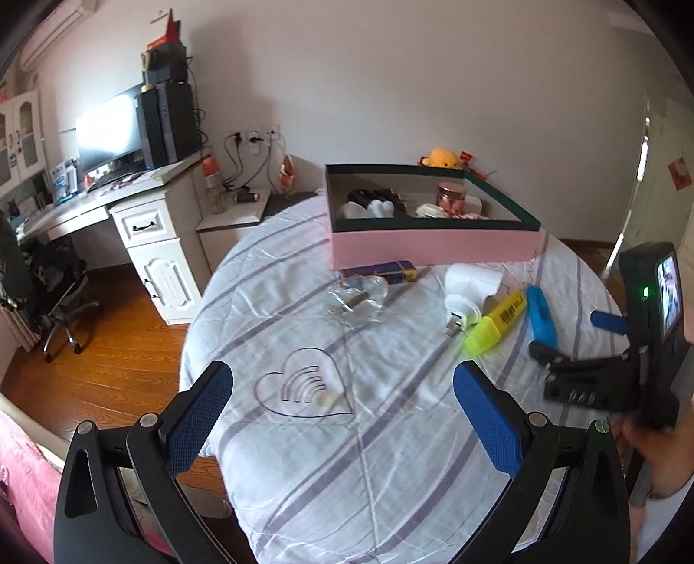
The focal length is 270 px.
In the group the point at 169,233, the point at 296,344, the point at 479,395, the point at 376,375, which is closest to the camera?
the point at 479,395

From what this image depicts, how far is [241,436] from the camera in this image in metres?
0.150

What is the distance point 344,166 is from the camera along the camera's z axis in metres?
0.438

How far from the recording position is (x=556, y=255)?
0.316 meters

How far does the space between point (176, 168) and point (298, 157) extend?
0.638 meters

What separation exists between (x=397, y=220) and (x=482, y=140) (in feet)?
4.834

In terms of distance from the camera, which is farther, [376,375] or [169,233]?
[169,233]

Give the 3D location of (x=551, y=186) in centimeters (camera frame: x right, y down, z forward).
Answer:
(156.7, -73.5, 142.2)

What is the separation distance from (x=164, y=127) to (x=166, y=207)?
1.210ft

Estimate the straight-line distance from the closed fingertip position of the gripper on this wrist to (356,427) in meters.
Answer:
0.063

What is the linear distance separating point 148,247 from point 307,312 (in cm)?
99.9

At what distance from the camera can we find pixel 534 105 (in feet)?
3.489

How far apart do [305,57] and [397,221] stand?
4.087 ft

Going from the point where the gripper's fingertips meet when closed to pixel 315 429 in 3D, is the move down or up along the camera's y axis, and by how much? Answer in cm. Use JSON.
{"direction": "down", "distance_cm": 5.8}

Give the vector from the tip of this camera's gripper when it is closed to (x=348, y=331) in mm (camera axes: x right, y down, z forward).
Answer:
(7, 4, 92)

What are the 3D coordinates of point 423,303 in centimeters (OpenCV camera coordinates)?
(7.9, 1.7, 24.9)

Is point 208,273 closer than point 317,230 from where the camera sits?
No

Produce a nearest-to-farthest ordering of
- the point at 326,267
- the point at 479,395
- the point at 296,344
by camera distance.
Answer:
the point at 479,395, the point at 296,344, the point at 326,267

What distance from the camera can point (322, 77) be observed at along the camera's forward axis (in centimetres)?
100.5

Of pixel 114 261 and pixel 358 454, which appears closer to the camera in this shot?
pixel 358 454

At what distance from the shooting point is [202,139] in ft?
3.631

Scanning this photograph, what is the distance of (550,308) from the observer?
0.232m

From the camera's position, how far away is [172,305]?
1083 mm

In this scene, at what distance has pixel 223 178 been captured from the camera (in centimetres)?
125.2

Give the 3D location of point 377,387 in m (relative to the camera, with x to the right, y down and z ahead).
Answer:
(0.026, 0.073, 0.180)

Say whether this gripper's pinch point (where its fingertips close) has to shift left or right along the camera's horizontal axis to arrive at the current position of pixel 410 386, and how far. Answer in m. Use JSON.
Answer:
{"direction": "right", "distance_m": 0.051}

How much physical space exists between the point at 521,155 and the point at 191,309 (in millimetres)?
2110
